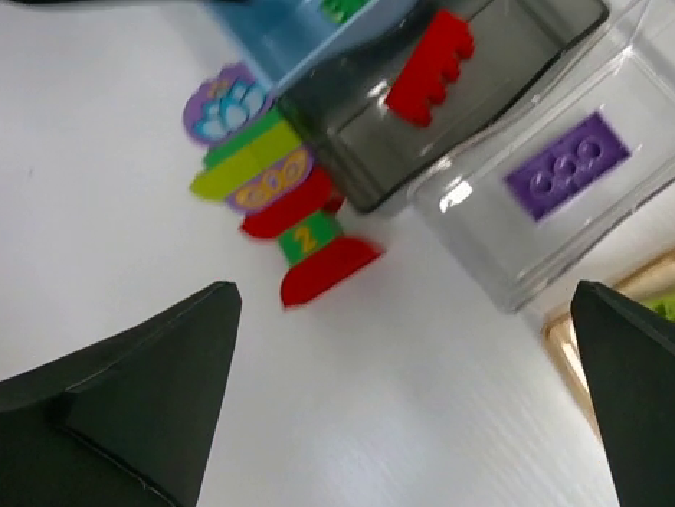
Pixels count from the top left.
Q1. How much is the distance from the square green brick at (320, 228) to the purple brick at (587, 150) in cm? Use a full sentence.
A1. Measured point to point, the square green brick at (320, 228) and the purple brick at (587, 150) are 15.6 centimetres apart.

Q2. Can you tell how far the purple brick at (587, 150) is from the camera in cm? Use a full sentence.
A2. The camera is separated from the purple brick at (587, 150) by 31.1 centimetres.

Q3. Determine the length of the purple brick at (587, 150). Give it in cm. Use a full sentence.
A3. The true length of the purple brick at (587, 150), not its pixel size, is 6.3 centimetres.

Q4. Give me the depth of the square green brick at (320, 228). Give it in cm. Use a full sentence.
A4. The photo places the square green brick at (320, 228) at a depth of 32.4 centimetres.

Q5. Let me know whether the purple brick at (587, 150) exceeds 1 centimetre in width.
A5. yes

